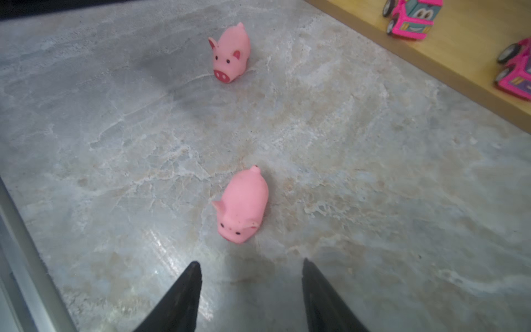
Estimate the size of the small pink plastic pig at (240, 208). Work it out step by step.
True span: about 4.4 cm
Edges: (220, 234), (264, 180)
Span in pixels = sqrt((264 - 220)^2 + (234 - 180)^2) = 70 px
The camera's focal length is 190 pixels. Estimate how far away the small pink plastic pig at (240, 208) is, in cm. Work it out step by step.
Depth = focal length * true span / span in pixels = 190 * 4.4 / 70 = 11.9 cm
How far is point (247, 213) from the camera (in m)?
0.117
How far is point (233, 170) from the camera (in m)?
0.153
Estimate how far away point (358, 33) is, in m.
0.191
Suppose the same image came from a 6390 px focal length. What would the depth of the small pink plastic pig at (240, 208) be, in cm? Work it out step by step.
Depth = focal length * true span / span in pixels = 6390 * 4.4 / 70 = 401.7 cm
